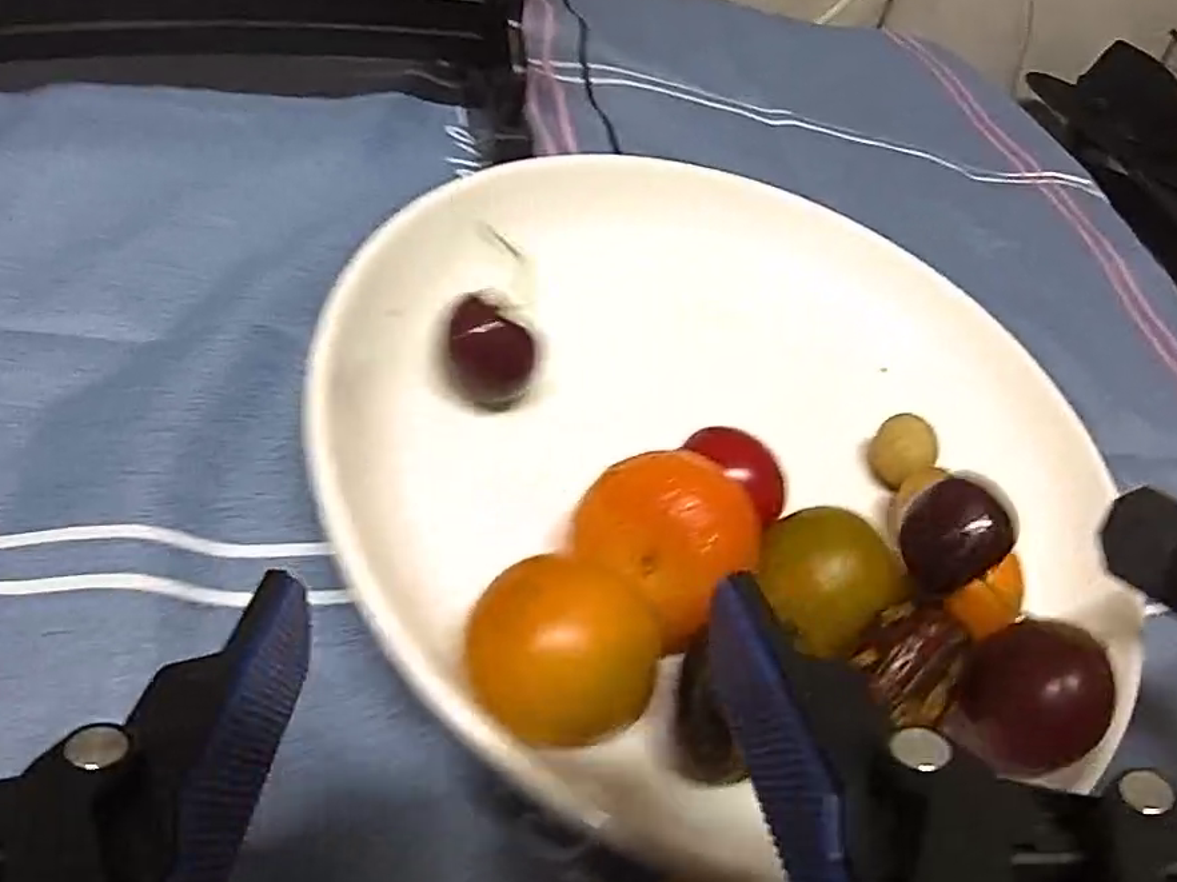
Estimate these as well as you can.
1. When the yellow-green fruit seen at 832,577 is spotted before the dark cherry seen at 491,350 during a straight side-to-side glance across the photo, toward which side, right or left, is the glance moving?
Left.
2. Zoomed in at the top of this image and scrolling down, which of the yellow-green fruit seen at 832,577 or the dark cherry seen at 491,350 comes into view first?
The dark cherry.
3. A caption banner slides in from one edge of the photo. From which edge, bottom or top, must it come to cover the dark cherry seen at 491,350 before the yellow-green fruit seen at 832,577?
Top.
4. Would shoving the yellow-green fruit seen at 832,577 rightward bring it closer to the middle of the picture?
No.
